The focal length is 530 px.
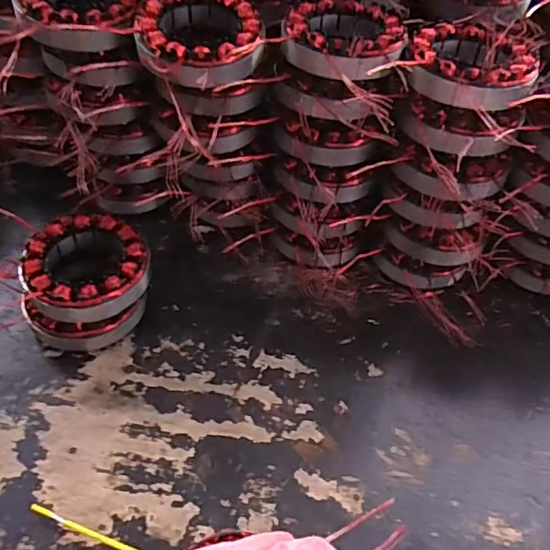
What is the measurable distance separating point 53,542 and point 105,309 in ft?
0.489

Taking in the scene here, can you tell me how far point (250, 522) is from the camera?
0.335 meters

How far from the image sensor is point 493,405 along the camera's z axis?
1.299 ft

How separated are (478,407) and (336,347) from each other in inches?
4.44

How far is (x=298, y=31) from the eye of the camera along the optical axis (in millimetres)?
349

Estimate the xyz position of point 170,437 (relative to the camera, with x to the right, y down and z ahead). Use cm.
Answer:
(-7.0, 11.0, 36.5)

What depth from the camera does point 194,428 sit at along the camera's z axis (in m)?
0.370

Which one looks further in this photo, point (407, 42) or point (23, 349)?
point (23, 349)

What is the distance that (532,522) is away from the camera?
34.5 centimetres

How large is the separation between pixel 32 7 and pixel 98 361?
9.77 inches

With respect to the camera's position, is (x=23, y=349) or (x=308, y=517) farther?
(x=23, y=349)

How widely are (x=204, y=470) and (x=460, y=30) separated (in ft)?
1.171

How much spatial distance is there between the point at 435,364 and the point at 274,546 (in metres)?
0.208

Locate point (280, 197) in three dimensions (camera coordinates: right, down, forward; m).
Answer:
(0.005, -0.064, 0.436)

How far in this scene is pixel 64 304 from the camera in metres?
0.357

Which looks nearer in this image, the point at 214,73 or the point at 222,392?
the point at 214,73

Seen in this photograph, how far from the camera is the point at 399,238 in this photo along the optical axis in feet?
1.405

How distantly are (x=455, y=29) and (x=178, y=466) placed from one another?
359mm

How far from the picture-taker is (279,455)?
14.27 inches

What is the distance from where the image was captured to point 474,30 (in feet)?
1.247

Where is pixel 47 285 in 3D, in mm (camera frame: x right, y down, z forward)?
(-154, 7, 361)
